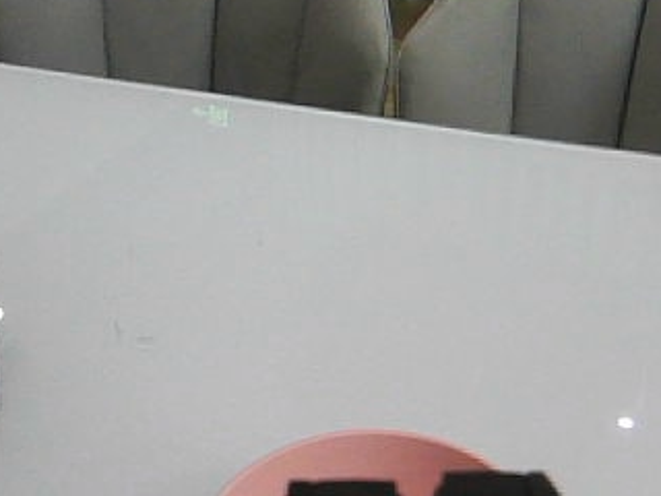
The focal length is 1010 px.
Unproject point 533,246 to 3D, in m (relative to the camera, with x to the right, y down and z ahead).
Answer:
(0.145, -0.001, 0.715)

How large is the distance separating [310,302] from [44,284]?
17.0 centimetres

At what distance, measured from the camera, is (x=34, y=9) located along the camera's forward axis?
47.44 inches

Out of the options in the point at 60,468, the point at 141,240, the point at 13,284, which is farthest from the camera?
the point at 141,240

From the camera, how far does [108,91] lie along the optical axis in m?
0.972

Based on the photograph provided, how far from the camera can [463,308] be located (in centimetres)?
64.2

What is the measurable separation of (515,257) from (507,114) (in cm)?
47.7

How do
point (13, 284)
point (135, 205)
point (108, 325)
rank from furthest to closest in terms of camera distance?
point (135, 205)
point (13, 284)
point (108, 325)

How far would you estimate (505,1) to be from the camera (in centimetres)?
111.7

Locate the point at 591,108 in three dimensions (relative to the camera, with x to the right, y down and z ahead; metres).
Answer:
(0.296, -0.158, 1.140)

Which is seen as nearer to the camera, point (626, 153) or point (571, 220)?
point (571, 220)

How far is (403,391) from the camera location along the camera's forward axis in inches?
22.13

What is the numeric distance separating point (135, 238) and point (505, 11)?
0.577 meters

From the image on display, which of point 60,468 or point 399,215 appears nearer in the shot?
point 60,468

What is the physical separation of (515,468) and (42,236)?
38.1 cm

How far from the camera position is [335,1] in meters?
1.136

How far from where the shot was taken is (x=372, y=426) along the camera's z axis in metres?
0.537

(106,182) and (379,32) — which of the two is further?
(379,32)

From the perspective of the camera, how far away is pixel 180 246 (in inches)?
27.90

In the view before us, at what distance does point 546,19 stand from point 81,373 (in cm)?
73.9

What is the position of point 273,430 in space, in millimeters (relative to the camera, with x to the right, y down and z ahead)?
(-30, 96, 532)

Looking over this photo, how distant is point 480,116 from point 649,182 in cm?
34.6

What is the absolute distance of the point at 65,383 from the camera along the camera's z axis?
565 mm
